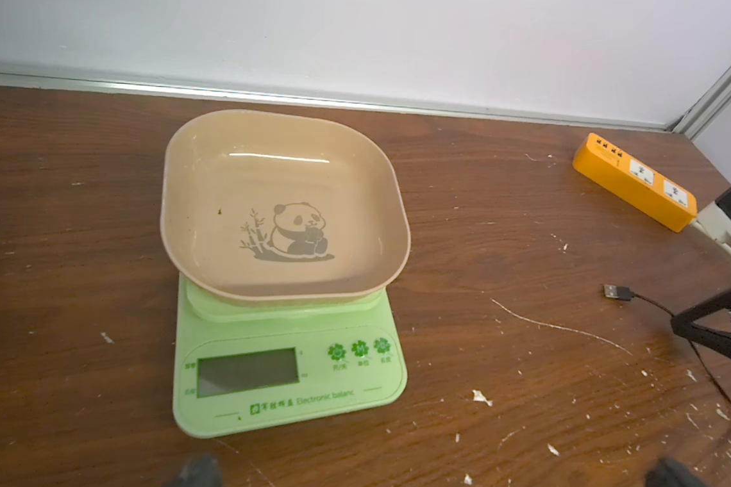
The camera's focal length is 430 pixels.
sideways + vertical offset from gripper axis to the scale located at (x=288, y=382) 81 millimetres left, 102 millimetres down
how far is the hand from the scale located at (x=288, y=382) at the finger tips 178 millimetres
